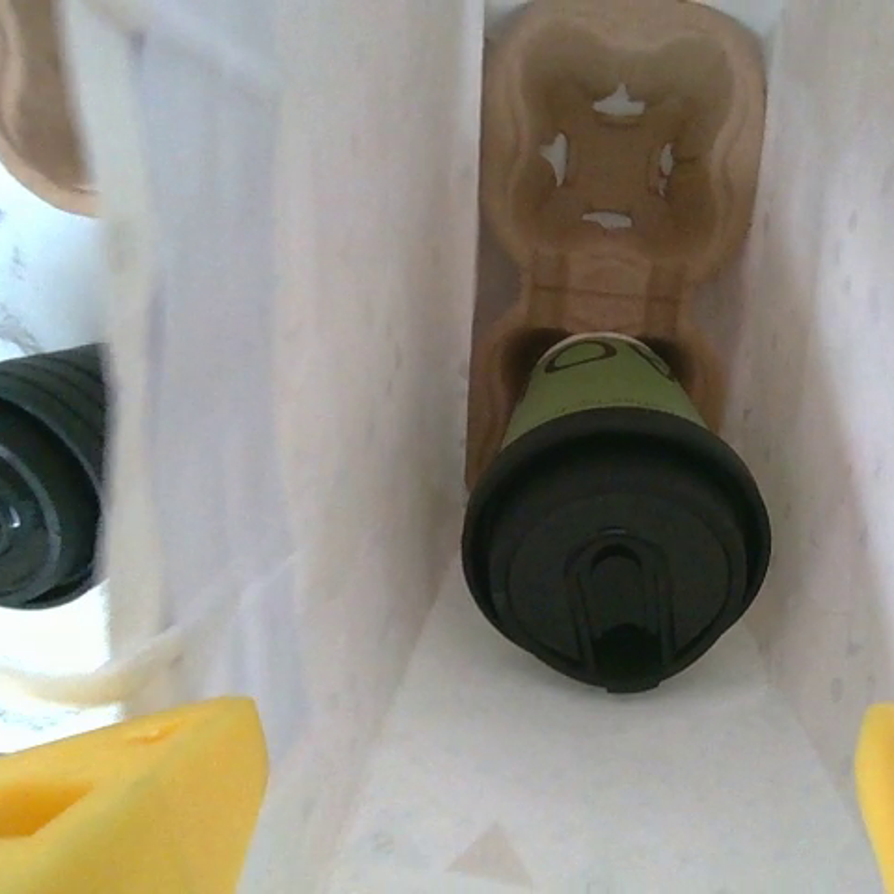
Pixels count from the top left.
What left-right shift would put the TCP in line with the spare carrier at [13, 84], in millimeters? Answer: Roughly 182 millimeters to the left.
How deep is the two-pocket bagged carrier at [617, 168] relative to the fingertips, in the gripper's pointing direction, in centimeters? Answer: About 27.2 centimeters along the axis.
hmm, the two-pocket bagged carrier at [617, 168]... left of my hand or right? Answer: For the two-pocket bagged carrier at [617, 168], it's right.
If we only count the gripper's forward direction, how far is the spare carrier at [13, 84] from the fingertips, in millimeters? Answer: Looks like 198 millimeters.
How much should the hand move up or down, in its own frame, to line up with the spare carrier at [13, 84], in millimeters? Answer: The up/down move of the end effector in its own frame that lines it up with the spare carrier at [13, 84] is 82 millimeters up.
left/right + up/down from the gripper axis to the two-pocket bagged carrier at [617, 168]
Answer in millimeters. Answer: Move 23 millimeters to the right and 52 millimeters up.
